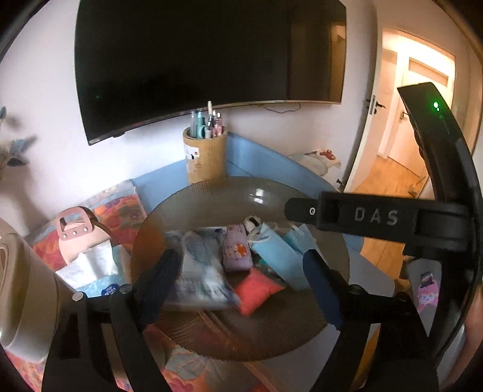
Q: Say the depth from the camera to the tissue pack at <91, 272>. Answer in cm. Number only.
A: 16.5
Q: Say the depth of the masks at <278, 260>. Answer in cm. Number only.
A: 23.0
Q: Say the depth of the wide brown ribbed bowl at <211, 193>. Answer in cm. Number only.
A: 30.8
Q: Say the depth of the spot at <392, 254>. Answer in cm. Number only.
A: 112.2
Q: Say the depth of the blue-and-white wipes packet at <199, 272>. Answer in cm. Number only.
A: 20.1
